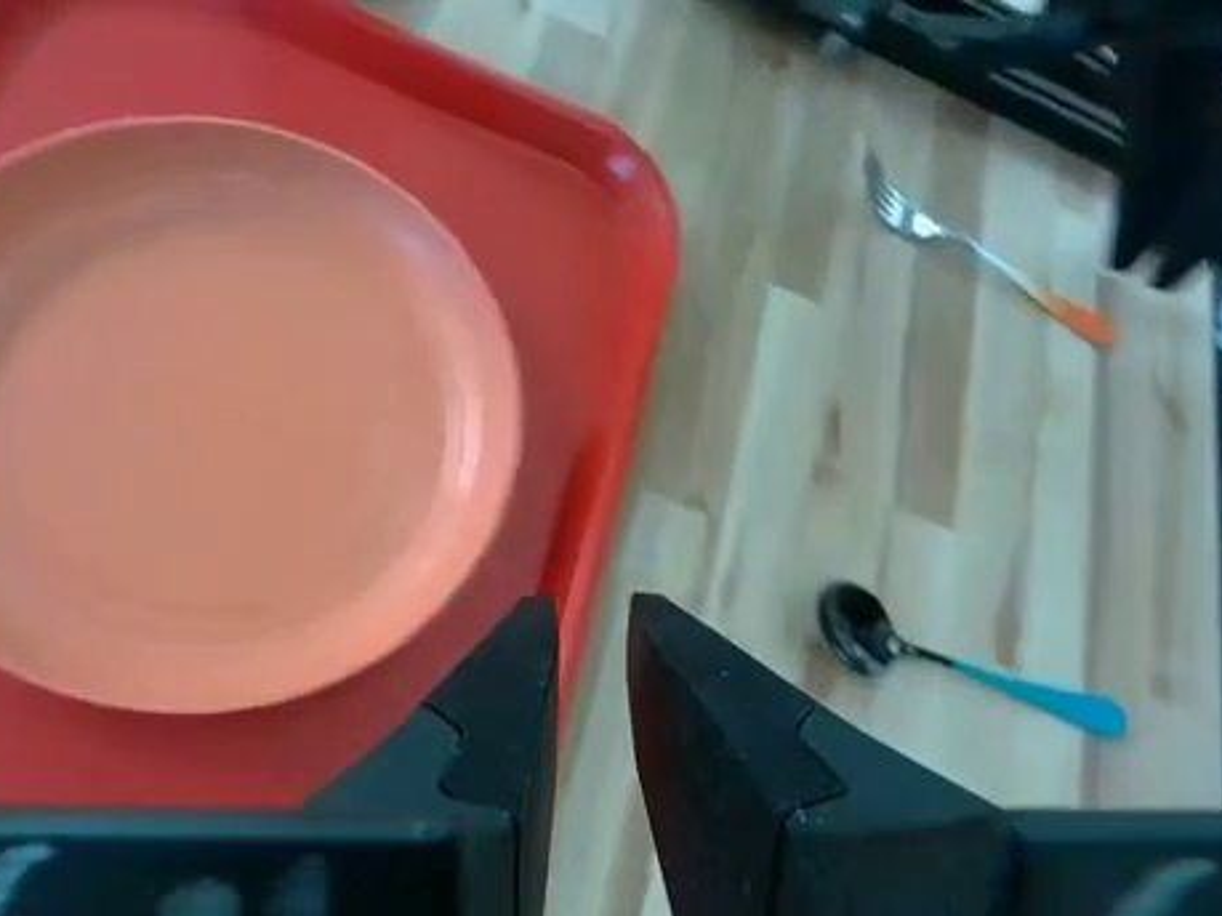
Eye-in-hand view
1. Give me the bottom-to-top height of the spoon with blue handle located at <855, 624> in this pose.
2.4cm
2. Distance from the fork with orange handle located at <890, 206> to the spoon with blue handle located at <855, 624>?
27.6cm
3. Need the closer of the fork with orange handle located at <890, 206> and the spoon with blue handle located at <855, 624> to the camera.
the spoon with blue handle
